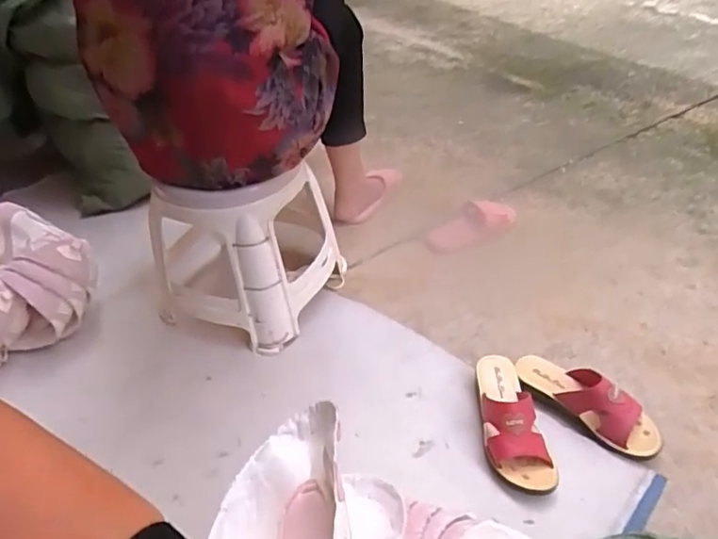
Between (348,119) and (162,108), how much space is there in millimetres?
441

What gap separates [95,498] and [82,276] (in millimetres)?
857

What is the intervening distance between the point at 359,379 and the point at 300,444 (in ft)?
1.32

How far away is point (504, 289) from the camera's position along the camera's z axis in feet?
3.63

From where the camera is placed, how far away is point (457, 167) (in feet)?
4.90

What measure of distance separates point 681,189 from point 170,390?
1.24 metres

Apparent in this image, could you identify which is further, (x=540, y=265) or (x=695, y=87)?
(x=695, y=87)

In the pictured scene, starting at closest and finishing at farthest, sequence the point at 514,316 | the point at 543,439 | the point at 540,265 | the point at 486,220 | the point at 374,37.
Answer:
the point at 543,439 → the point at 514,316 → the point at 540,265 → the point at 486,220 → the point at 374,37

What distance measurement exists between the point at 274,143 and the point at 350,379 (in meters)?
0.40

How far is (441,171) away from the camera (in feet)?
4.87

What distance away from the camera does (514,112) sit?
1685 mm

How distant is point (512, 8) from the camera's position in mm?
2505

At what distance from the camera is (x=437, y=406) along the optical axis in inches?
35.04

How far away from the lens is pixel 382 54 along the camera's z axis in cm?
214.3

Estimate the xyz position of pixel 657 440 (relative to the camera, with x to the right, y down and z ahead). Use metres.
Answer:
(0.434, 0.249, 0.821)

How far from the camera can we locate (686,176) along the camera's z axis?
4.573 ft

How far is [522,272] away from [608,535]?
537 mm

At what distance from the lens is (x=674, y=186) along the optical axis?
137.4 centimetres

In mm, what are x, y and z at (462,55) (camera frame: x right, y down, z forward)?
(387, -804, 2117)

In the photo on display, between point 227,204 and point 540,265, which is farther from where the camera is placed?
point 540,265

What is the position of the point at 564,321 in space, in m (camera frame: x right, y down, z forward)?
(0.380, 0.096, 1.041)

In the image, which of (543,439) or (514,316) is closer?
(543,439)

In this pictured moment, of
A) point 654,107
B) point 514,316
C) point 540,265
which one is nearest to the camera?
point 514,316
